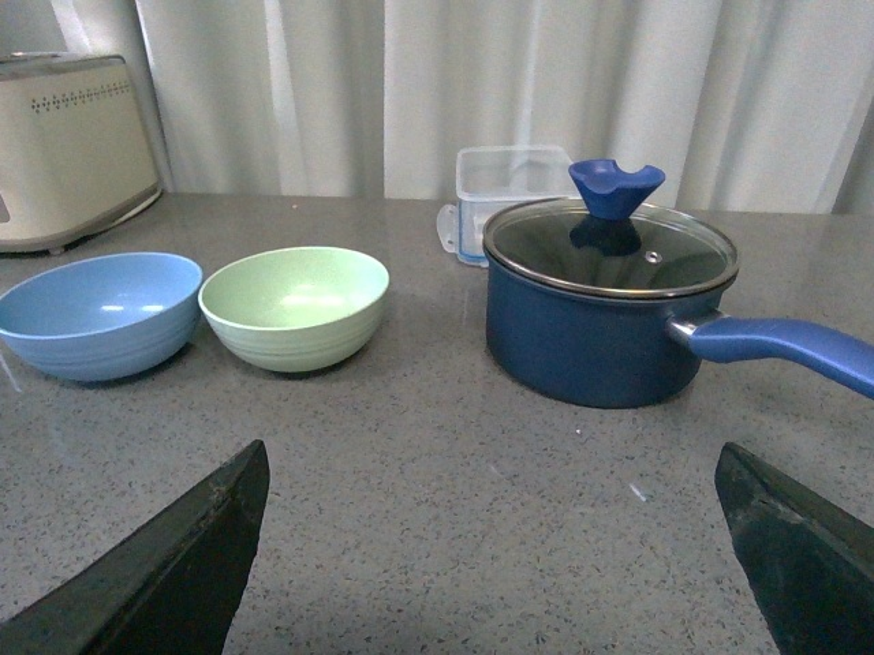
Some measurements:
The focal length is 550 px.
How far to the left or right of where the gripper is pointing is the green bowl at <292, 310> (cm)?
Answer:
12.8 centimetres left to line up with the green bowl at <292, 310>.
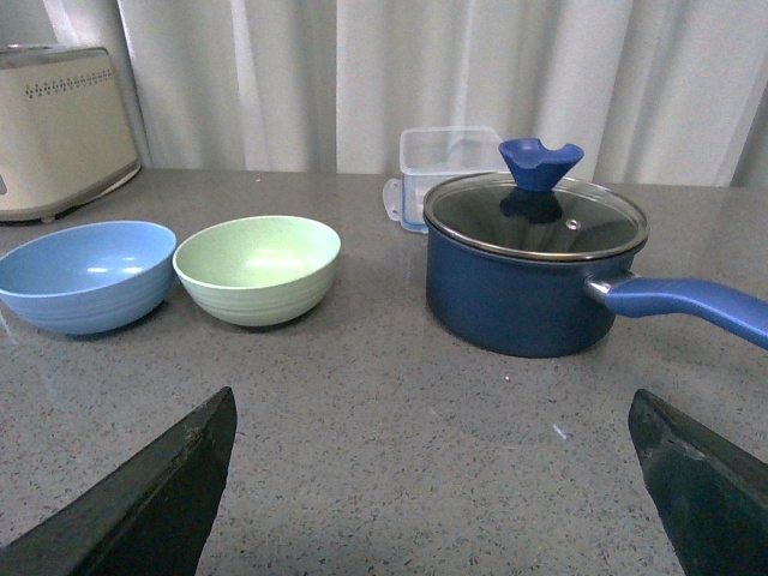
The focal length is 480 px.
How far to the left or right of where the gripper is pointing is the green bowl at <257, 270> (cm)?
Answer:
12.8 centimetres left to line up with the green bowl at <257, 270>.
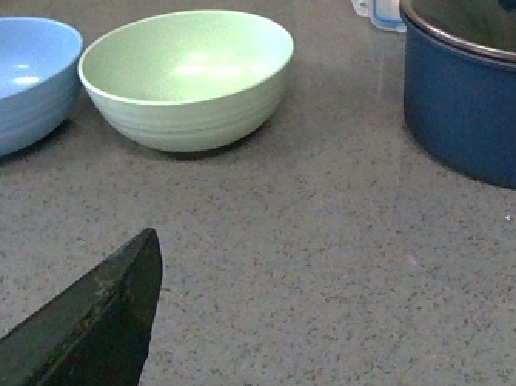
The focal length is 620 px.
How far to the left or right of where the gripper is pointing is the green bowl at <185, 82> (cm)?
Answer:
13.0 centimetres left to line up with the green bowl at <185, 82>.
